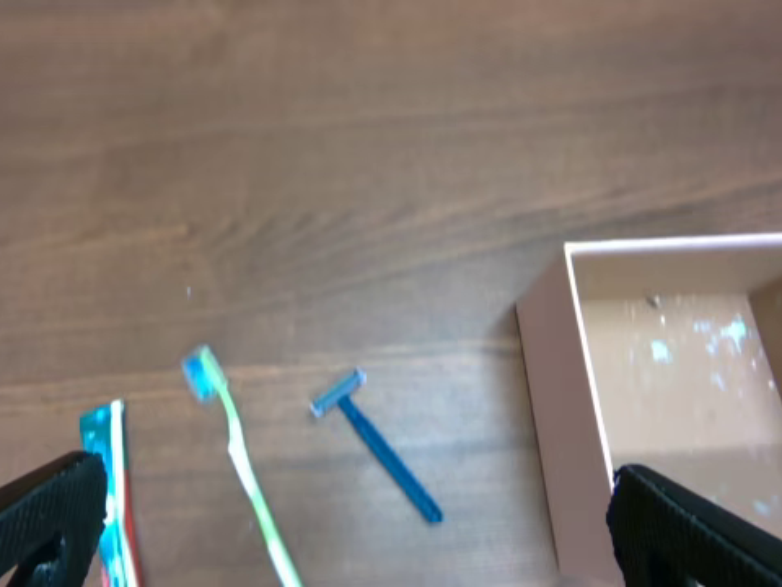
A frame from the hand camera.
Q1. Setting something down next to the blue razor at (380,449) but not between the green-white toothbrush at (246,473) and the blue razor at (380,449), which side of the blue razor at (380,449) should it go, left or right?
A1. right

Q2. If the wrist camera were aimed at the green-white toothbrush at (246,473), which way should it pan to aim at the blue razor at (380,449), left or right?
A2. right

